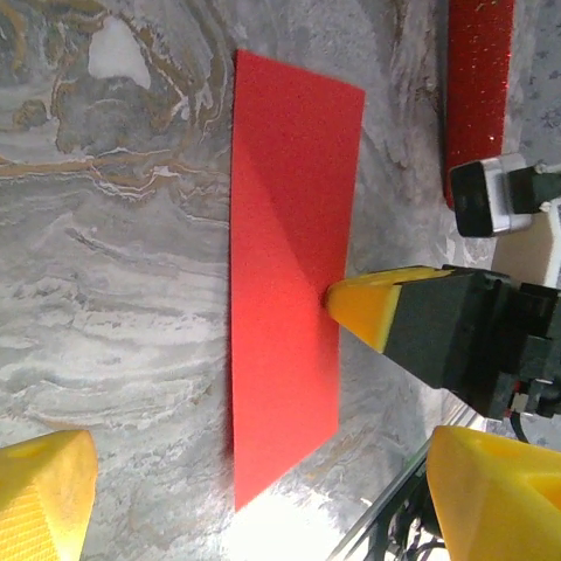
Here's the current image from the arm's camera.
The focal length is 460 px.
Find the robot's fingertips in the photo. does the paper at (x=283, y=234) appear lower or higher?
higher
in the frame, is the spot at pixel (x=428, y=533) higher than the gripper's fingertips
no
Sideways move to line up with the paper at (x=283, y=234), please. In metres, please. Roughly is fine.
0.01 metres to the right
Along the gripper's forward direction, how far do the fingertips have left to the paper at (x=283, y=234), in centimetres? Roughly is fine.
13 centimetres
